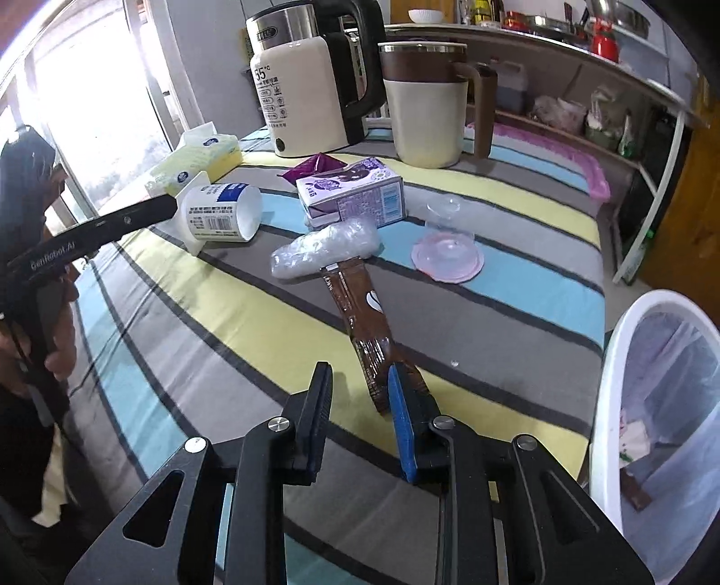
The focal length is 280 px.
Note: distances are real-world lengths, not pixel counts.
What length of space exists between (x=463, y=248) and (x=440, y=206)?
55mm

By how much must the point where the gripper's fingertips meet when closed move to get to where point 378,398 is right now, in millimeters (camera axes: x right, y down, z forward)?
(8, 8, -7)

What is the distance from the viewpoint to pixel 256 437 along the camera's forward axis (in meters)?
0.069

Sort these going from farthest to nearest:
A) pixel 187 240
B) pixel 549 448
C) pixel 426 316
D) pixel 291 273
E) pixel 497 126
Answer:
1. pixel 497 126
2. pixel 187 240
3. pixel 291 273
4. pixel 426 316
5. pixel 549 448

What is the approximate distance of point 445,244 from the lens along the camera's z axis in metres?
0.182

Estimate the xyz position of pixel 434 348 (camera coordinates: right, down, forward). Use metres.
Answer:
(0.040, 0.024, 0.139)

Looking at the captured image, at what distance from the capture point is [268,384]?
14.0 centimetres

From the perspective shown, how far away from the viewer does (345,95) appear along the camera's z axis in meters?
0.272

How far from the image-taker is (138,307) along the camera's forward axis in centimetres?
19.7

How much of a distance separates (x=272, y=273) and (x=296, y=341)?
0.176 feet

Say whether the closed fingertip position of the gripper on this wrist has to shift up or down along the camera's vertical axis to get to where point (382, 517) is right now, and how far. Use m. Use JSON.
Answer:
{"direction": "down", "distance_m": 0.056}

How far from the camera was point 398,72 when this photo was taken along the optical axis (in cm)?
18.5

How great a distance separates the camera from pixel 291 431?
0.075 m

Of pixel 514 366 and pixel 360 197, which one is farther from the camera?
pixel 360 197

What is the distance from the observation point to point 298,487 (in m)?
0.104

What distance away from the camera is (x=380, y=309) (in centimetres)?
14.7

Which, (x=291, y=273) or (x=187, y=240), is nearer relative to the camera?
(x=291, y=273)

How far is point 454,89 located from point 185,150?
350 mm

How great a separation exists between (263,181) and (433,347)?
0.907 ft

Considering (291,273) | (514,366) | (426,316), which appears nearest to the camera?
(514,366)

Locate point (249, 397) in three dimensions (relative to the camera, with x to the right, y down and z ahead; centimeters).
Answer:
(-5.9, 5.2, 13.6)

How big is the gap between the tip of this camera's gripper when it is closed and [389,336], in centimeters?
2.6

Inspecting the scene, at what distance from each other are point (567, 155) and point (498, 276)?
943 mm

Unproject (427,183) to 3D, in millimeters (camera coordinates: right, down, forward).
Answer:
(66, -112, 239)

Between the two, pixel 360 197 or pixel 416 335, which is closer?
pixel 416 335

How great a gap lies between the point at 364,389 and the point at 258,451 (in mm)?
74

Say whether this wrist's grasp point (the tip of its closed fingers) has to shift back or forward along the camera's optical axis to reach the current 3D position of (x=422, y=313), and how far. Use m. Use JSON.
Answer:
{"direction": "forward", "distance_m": 0.024}
